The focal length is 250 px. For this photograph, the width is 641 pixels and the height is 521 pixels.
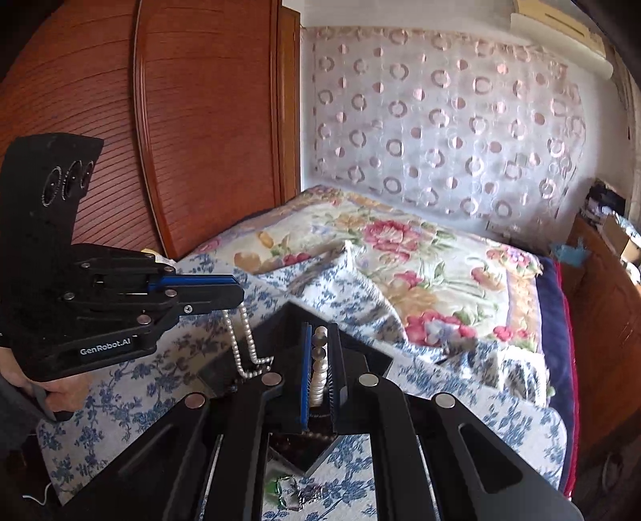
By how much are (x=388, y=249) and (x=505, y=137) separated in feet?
4.439

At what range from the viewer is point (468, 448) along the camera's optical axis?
0.047 metres

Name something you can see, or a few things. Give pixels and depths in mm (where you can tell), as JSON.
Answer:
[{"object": "box", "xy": [361, 349]}, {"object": "wooden wardrobe", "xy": [180, 120], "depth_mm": 687}, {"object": "green-and-clear trinket", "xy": [291, 493]}]

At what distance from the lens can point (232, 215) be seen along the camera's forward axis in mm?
1112

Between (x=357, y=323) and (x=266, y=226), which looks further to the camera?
(x=266, y=226)

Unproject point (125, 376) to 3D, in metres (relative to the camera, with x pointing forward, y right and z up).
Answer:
(0.223, -0.249, -0.136)

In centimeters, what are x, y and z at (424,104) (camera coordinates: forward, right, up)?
(139.4, 77.0, 121.5)

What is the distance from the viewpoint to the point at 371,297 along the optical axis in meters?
0.727

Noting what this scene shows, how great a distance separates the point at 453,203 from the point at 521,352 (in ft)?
4.830

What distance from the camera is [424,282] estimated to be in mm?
799

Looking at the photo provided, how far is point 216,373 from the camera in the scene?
0.667 ft

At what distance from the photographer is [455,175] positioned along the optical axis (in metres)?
1.562

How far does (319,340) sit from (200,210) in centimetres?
100.9

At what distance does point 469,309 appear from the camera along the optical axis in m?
0.689

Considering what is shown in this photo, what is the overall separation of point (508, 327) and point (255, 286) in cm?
77.2

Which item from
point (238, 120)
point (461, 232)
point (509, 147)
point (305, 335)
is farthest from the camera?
point (509, 147)

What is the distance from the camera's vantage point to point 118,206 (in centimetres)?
63.4

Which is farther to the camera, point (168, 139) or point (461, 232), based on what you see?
point (461, 232)
